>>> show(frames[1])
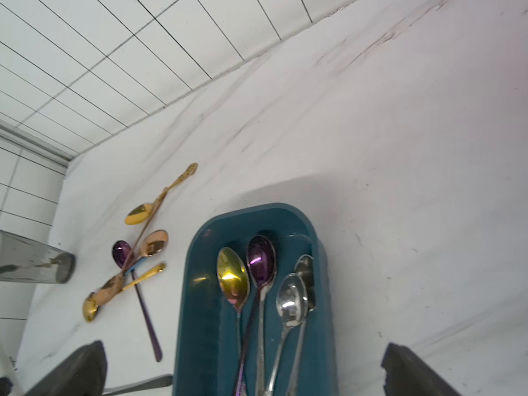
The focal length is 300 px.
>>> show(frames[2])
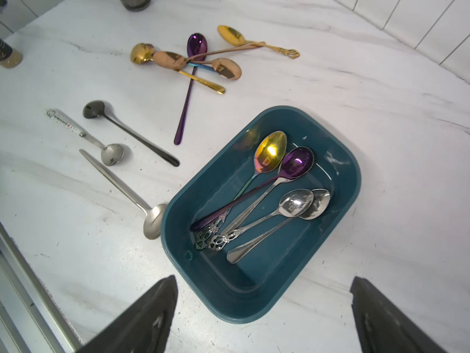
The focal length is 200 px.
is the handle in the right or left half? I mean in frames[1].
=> Left
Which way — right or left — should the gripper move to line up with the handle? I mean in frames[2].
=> Left
